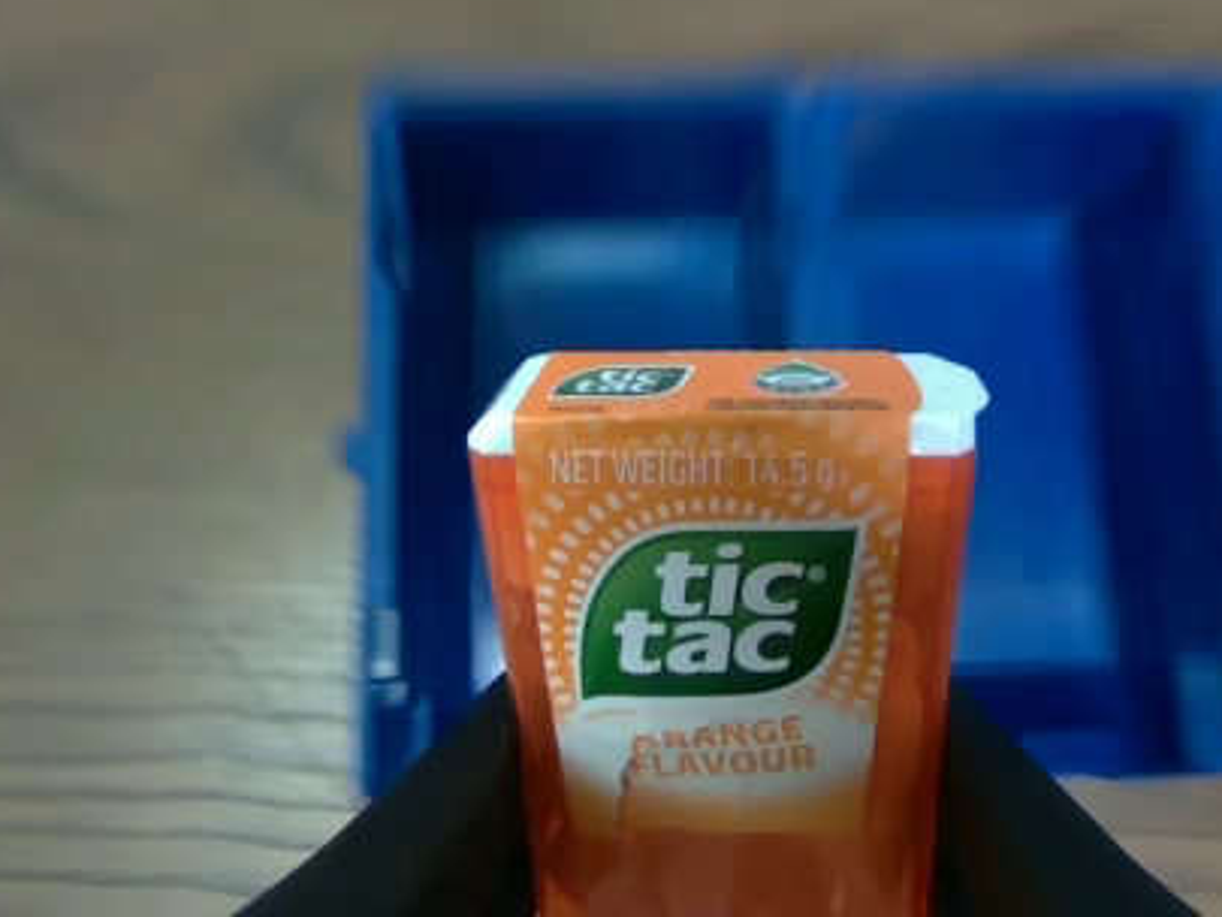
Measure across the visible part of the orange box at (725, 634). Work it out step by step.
Real span ≈ 3.5 cm
Endpoints: (502, 634), (951, 634)
Apparent span = 951 - 502 = 449 px
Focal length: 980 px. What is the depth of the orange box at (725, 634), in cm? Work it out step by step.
Distance = focal length × real span / apparent span = 980 × 3.5 / 449 = 7.6 cm
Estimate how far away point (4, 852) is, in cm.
25.8
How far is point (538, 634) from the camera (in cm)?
7.6
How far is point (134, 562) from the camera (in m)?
0.274
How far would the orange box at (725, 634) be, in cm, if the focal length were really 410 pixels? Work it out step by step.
Distance = focal length × real span / apparent span = 410 × 3.5 / 449 = 3.2 cm
